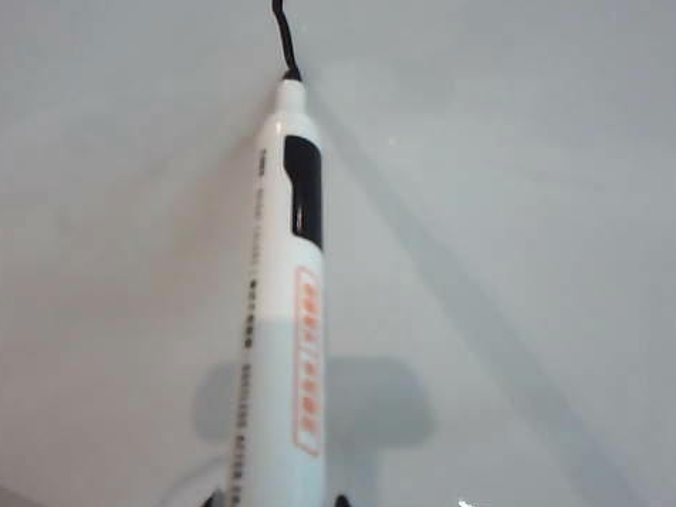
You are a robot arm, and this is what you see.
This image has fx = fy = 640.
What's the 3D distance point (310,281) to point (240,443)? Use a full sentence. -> The vector from point (310,281) to point (240,443) has a length of 1.5 inches.
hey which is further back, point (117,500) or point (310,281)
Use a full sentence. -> Between point (117,500) and point (310,281), the one lying at greater depth is point (117,500).
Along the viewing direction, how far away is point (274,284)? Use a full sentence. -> From the lens, point (274,284) is about 4.8 inches away.
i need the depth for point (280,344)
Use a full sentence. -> Point (280,344) sits 4.5 inches from the camera.
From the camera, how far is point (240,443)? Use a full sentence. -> Point (240,443) lies at roughly 4.0 inches from the camera.
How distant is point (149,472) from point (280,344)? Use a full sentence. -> The straight-line distance between point (280,344) and point (149,472) is 9.1 inches.
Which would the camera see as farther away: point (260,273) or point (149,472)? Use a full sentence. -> Between point (260,273) and point (149,472), the more distant from the lens is point (149,472).
